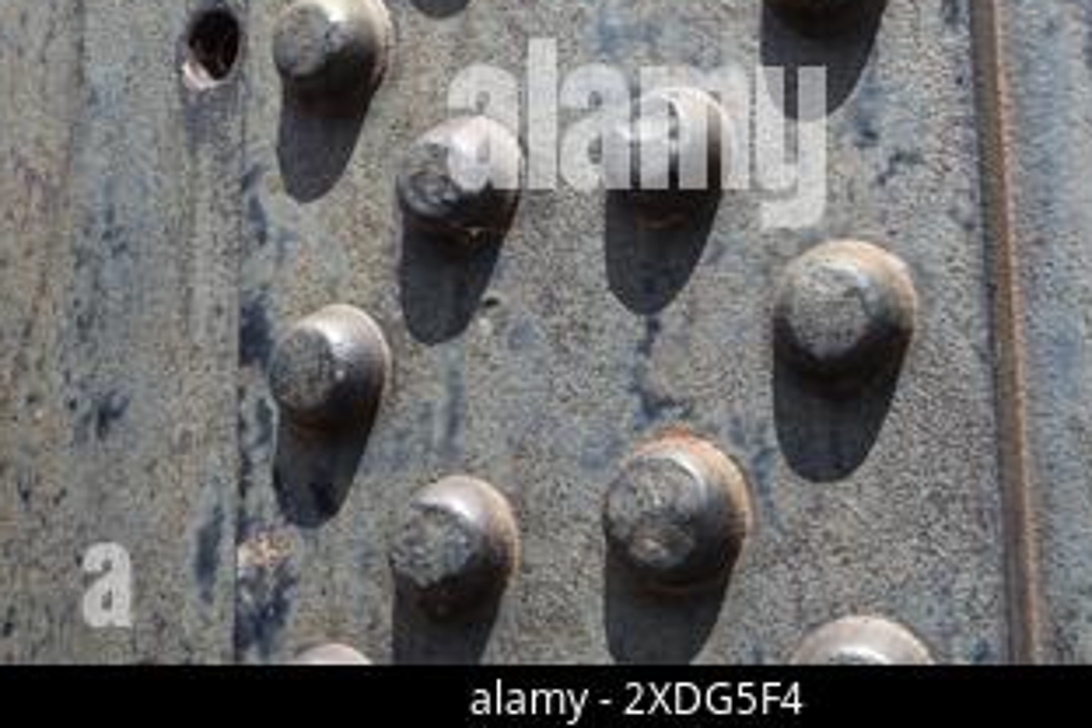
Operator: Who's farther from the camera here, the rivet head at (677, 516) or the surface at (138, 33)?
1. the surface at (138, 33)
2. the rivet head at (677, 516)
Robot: 1. the surface at (138, 33)
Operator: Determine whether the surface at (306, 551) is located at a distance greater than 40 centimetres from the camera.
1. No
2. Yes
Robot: 2. Yes
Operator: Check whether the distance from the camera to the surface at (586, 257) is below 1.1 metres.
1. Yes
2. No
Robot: 1. Yes
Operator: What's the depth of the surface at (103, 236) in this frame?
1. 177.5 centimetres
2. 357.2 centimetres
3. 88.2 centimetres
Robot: 3. 88.2 centimetres
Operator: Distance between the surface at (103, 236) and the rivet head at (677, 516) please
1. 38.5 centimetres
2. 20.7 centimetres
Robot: 2. 20.7 centimetres
